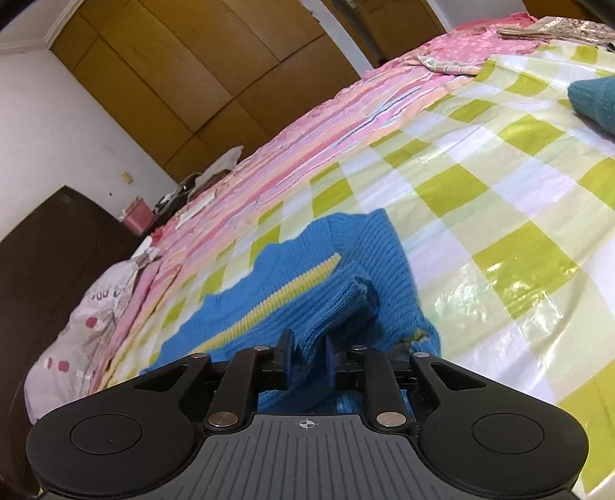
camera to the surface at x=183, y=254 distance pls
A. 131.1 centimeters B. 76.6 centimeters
B
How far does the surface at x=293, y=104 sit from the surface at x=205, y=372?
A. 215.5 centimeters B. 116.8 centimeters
A
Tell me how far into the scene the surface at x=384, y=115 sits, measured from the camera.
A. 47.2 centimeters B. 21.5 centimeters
A
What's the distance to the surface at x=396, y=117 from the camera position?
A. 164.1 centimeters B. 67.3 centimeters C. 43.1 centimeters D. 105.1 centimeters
C
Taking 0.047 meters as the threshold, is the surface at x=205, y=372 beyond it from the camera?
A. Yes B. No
A
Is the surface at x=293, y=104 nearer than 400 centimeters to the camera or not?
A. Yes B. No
A
